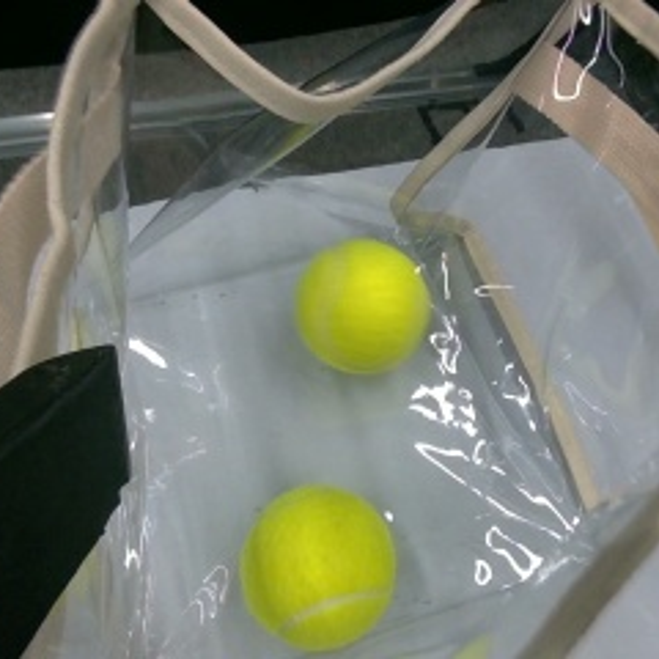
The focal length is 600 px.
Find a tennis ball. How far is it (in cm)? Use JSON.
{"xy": [319, 558], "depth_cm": 23.4}
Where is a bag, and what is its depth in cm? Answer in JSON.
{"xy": [624, 240], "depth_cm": 39.0}
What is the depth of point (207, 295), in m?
0.345
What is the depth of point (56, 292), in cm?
11.2
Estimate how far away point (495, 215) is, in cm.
38.8
